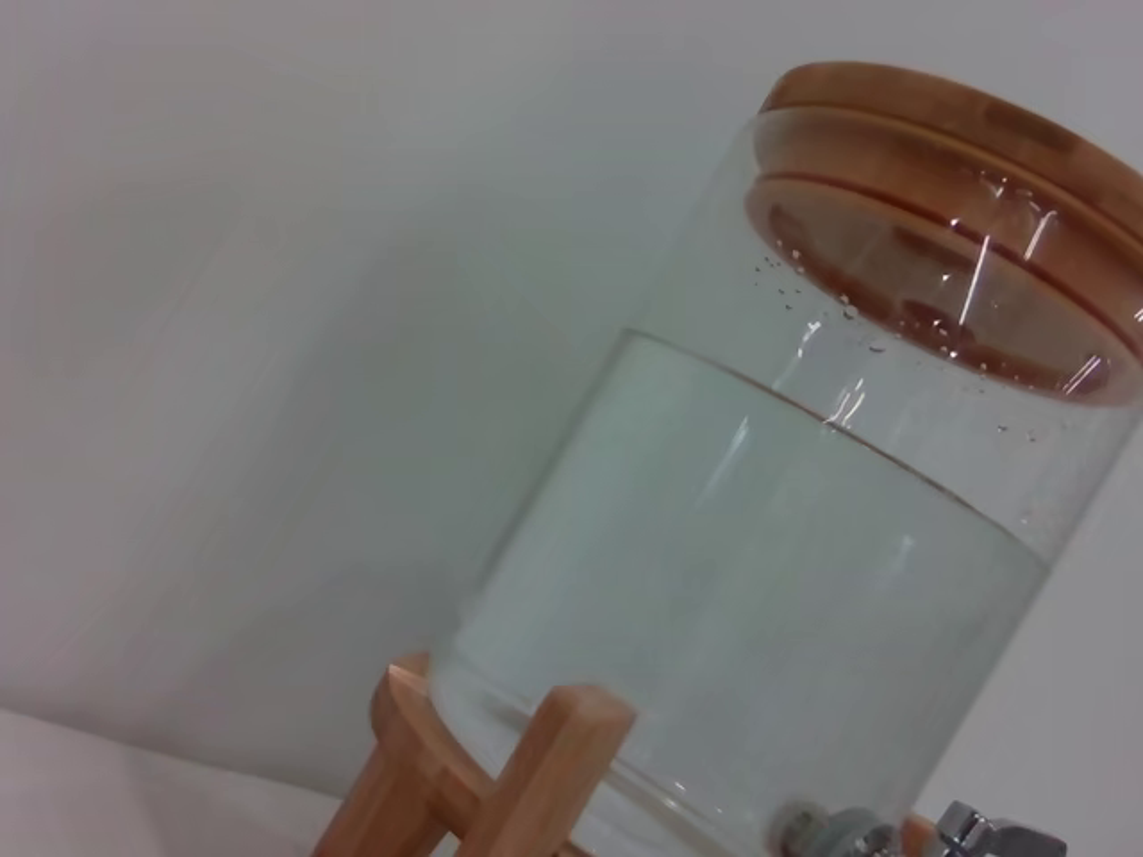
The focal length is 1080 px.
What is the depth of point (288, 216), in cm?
41.6
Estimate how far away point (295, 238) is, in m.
0.419
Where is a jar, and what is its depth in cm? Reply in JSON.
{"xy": [795, 525], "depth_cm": 28.4}
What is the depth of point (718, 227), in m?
0.342
